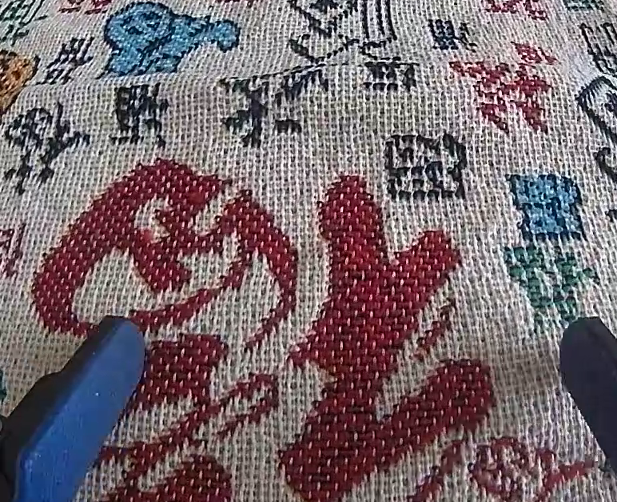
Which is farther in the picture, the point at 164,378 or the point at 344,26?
the point at 344,26

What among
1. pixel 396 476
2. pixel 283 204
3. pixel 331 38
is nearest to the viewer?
pixel 396 476

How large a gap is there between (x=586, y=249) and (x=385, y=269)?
0.196ft

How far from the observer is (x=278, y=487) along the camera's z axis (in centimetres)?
10.2

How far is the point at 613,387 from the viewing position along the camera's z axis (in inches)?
3.18

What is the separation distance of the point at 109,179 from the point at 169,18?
8.1cm

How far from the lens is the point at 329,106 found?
0.14 m

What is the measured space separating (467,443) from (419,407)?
0.047 ft

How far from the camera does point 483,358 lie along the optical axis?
0.11 meters

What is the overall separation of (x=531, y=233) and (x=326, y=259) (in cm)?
5.9

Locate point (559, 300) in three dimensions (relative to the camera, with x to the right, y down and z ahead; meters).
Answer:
(0.067, 0.015, 0.121)

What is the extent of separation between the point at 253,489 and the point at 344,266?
0.06 m

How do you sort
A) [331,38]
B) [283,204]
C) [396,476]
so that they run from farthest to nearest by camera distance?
[331,38]
[283,204]
[396,476]

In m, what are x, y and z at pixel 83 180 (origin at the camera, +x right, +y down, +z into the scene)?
(-0.070, -0.020, 0.141)

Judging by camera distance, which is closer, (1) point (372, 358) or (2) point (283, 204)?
(1) point (372, 358)

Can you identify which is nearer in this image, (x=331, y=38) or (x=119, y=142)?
(x=119, y=142)

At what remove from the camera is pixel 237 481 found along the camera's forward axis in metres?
0.10

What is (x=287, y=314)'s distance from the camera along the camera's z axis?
0.397 feet

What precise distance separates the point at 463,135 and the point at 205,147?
0.08 metres

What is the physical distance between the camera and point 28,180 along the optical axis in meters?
0.14

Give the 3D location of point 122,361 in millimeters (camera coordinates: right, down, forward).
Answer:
(-42, 26, 104)

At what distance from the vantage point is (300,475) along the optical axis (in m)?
0.10

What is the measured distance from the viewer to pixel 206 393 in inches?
4.46
